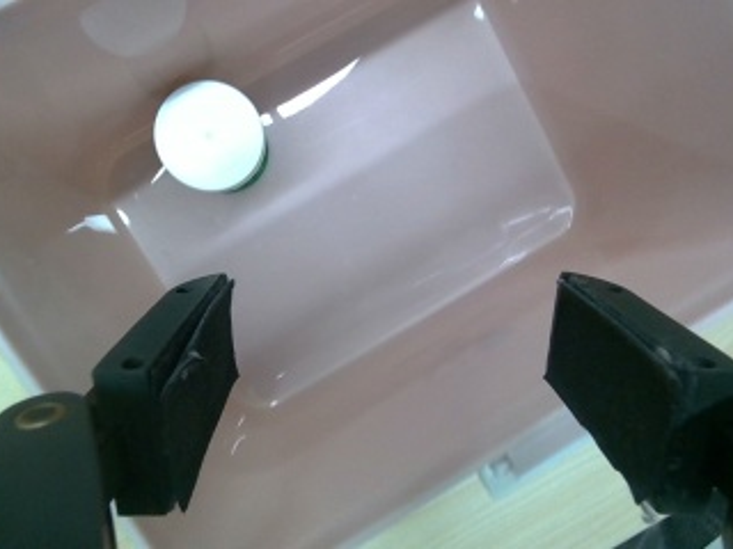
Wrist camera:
The white cap at 209,136 has a depth from the camera of 0.181 m.
The camera sees the open pink plastic box at 660,147 at a depth of 0.199 m.
When the spot at 653,412 and the spot at 695,184 are compared by camera distance, the farther is the spot at 695,184.
The estimated depth of the spot at 147,403 from the camera is 0.065 m.
The actual distance between the spot at 37,181 and the white cap at 209,136 is close to 0.062 m.
